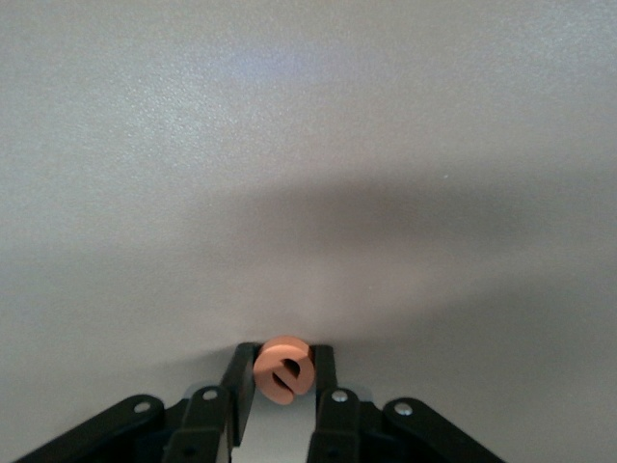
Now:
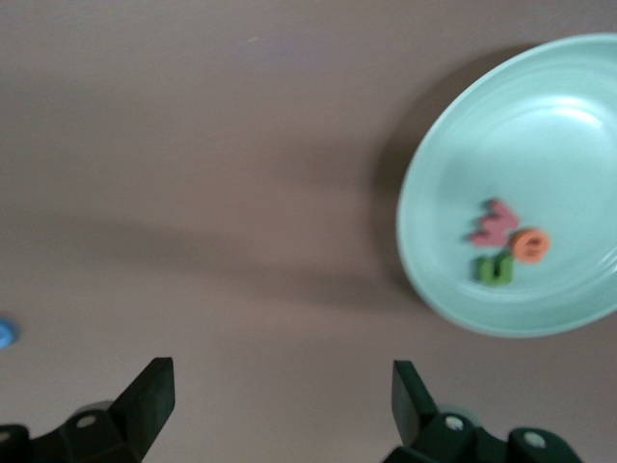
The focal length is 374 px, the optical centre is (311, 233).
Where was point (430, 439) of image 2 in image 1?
on the gripper
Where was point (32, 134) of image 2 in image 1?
[303, 212]
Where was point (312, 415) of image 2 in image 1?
out of view
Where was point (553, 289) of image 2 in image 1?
out of view
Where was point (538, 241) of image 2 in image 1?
out of view
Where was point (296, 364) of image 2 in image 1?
out of view
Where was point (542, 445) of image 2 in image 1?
on the gripper
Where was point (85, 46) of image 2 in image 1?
[382, 34]
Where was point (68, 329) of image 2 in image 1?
out of view
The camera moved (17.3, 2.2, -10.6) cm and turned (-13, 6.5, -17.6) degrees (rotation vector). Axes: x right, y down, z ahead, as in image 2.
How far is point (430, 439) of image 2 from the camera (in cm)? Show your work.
In image 1: it moves with the camera, so can't triangulate
Depth ~ 9.8 cm
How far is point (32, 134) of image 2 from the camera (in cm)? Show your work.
In image 1: (303, 212)
Lens distortion: small
With the camera's turn undone = (303, 212) rotated by (13, -6.5, 17.6) degrees = (280, 117)
Parallax in x = 280 - 32 = 248 px
Pixels from centre = 280 - 311 = -31 px
Depth = (focal length * move right - pixels from centre * move ahead) / parallax = (374 * 17.3 - (-31) * (-10.6)) / 248 = (6470.2 - 328.6) / 248 = 6141.6 / 248 = 24.8 cm
